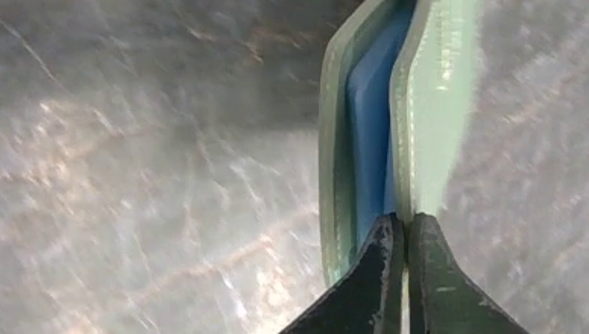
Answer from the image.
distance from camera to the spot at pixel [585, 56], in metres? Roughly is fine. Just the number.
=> 0.29
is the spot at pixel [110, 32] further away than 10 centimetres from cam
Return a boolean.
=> true
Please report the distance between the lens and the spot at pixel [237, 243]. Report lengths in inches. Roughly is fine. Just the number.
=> 8
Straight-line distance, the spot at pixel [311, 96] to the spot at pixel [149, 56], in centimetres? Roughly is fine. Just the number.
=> 5
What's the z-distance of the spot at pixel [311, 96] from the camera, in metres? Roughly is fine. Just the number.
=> 0.20
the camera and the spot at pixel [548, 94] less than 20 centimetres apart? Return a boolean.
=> false
